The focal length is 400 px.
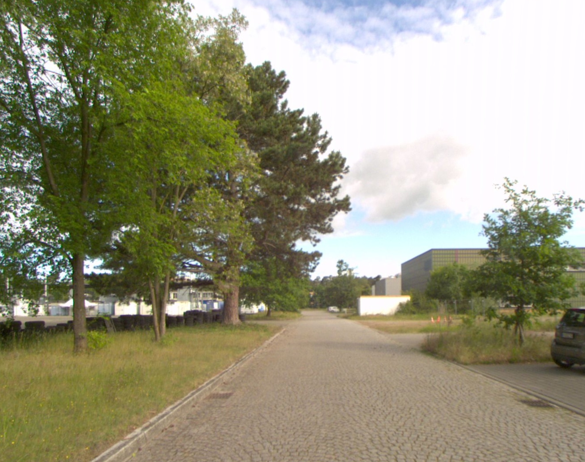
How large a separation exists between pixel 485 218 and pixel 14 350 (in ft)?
49.7

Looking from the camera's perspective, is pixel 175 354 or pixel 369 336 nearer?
pixel 175 354

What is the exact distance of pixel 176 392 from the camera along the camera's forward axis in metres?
6.83

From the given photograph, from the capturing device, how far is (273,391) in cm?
780

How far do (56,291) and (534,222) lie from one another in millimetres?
14110

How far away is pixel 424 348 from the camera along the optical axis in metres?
14.7

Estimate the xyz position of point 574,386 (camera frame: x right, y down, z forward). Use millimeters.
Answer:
(5987, 3263, 7847)

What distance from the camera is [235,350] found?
1317 centimetres

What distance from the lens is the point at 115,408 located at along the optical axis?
18.4 feet

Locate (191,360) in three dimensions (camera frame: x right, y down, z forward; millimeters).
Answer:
(-2741, 3501, 10599)

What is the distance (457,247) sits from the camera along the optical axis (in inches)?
2488

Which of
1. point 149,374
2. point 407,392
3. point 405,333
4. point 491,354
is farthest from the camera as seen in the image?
point 405,333

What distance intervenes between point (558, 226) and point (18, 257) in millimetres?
15783

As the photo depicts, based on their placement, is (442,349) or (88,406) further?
(442,349)

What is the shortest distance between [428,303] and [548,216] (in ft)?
124

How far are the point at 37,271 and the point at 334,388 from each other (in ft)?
28.5

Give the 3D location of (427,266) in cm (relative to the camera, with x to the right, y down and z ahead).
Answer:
(2247, 611, 6607)

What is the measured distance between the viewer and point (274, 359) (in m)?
12.7

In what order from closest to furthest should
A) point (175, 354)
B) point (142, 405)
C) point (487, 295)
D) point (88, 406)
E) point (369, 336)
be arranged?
point (88, 406), point (142, 405), point (175, 354), point (487, 295), point (369, 336)

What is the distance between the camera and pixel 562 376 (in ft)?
28.9

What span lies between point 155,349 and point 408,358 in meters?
8.28

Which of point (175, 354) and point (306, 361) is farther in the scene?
point (306, 361)

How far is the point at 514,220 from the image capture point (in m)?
12.8
